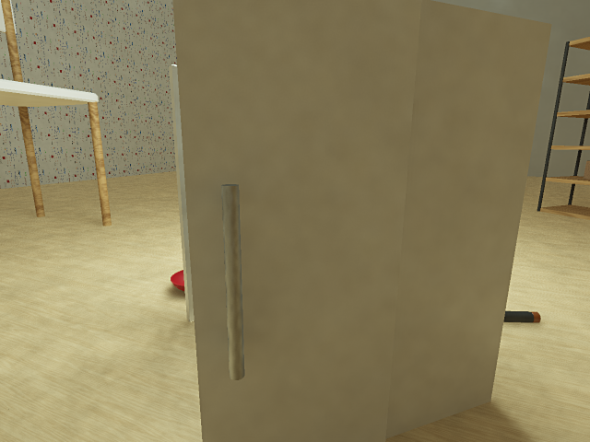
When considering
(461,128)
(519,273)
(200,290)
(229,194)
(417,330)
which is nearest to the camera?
(229,194)

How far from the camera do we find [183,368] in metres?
0.46

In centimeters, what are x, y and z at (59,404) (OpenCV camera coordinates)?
(-27.5, 21.4, 39.1)

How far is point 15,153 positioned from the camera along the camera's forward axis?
222.6 centimetres

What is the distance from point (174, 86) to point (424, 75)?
0.36 metres

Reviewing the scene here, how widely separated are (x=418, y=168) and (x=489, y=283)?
0.535ft

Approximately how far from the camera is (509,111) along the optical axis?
313 millimetres

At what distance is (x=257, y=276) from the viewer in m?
0.26

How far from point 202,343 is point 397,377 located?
0.653ft

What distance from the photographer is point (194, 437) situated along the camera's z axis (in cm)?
34.8

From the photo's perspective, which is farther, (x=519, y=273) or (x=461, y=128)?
(x=519, y=273)

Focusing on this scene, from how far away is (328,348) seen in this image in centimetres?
29.4

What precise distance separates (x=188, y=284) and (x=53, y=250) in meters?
0.64

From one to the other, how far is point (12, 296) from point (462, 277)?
800mm

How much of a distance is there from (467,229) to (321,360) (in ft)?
0.61

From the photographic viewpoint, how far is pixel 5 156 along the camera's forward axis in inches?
85.62

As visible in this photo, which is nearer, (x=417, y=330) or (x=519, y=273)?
(x=417, y=330)

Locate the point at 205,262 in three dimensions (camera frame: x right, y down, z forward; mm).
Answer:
(-67, 31, 250)

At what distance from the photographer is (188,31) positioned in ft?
0.70

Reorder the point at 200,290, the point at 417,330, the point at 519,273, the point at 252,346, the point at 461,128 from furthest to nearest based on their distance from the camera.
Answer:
the point at 519,273 → the point at 417,330 → the point at 461,128 → the point at 252,346 → the point at 200,290

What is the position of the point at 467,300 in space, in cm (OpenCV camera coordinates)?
(18.0, 8.3, 34.8)

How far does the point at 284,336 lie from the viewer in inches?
11.03
